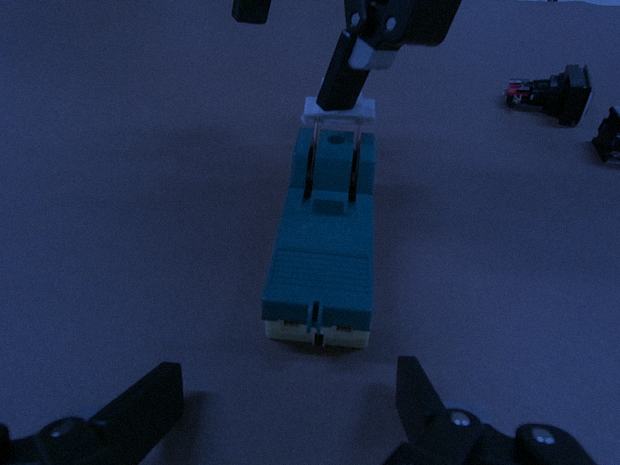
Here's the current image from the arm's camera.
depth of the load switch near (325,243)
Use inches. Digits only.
6.4

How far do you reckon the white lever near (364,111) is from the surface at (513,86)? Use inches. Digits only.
7.8

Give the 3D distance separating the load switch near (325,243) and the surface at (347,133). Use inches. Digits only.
2.7

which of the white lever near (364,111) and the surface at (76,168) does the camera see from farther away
surface at (76,168)

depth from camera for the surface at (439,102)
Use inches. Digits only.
13.3

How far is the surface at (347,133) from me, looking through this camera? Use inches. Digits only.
7.8

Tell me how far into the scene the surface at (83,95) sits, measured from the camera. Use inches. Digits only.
12.6

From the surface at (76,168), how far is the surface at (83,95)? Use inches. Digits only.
4.5

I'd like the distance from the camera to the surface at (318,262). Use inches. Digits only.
6.2

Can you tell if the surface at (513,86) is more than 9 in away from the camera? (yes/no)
yes

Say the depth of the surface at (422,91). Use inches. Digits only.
13.9

